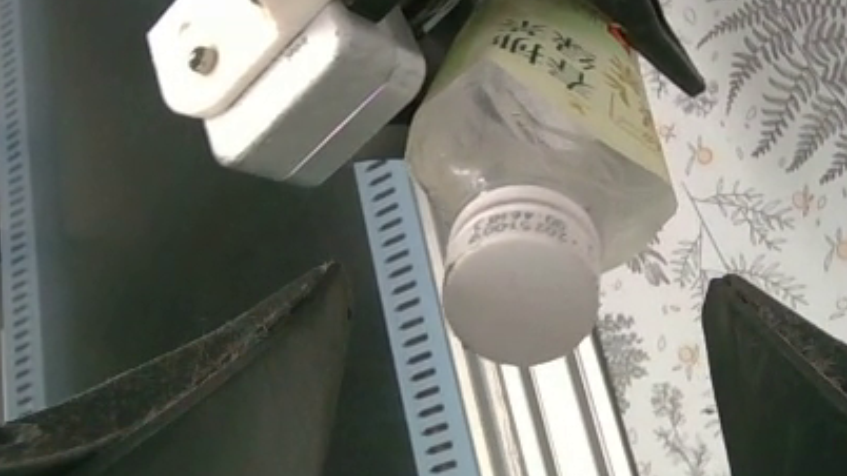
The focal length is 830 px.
Prompt: Looking down the gripper's axis, how far ahead of the tips is the bottle seen at (536, 159)? (Unit: cm) Number only.
Response: 3.6

Prompt: Need depth of the white cap seen at (521, 260) from the camera. (Unit: cm) Number only.
Response: 15.0

Prompt: How far should you strafe to line up with the bottle seen at (536, 159)? (Unit: cm) Number only. Positive means right.
Response: +0.2

